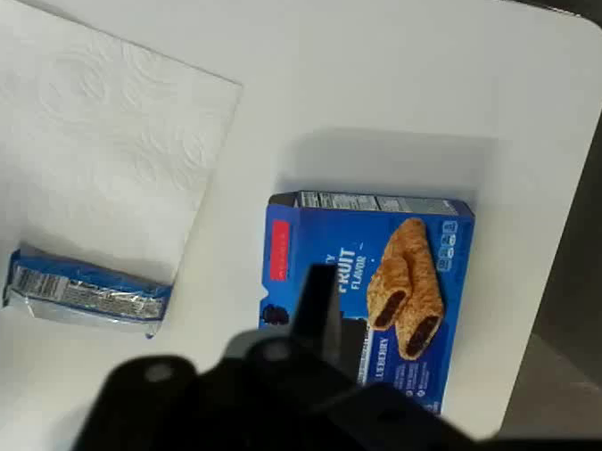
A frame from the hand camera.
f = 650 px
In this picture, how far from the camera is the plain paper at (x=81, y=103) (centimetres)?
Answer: 48.3 centimetres
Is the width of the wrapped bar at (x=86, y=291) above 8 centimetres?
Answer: no
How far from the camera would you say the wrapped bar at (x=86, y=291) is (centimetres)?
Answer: 51.9 centimetres
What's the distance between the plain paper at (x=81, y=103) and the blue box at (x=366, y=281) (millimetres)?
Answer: 255 millimetres
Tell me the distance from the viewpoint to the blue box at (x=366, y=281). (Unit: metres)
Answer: 0.535 metres
